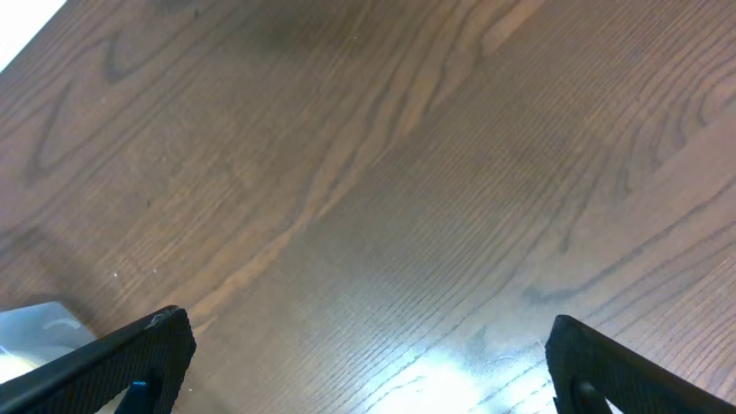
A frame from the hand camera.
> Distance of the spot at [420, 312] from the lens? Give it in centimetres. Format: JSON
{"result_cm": 35.3}
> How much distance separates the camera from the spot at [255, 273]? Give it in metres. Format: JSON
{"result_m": 0.368}
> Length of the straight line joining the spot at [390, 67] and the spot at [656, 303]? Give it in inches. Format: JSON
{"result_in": 12.8}
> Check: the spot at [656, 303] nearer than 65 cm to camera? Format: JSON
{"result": true}
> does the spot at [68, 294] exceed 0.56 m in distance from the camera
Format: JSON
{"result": false}
